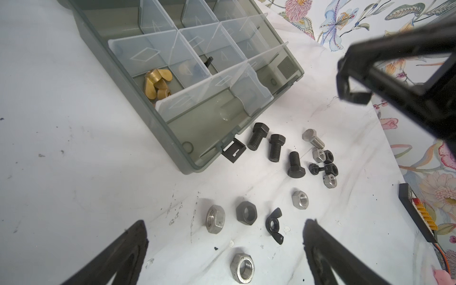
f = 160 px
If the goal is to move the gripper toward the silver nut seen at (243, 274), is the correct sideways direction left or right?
Right.

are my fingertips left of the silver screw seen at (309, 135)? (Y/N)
Y.

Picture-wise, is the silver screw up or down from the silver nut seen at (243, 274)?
Up.

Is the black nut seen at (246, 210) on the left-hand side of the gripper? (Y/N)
N.

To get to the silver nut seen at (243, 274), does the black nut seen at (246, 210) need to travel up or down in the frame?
Down.

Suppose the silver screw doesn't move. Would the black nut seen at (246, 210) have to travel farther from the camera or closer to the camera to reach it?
Farther.

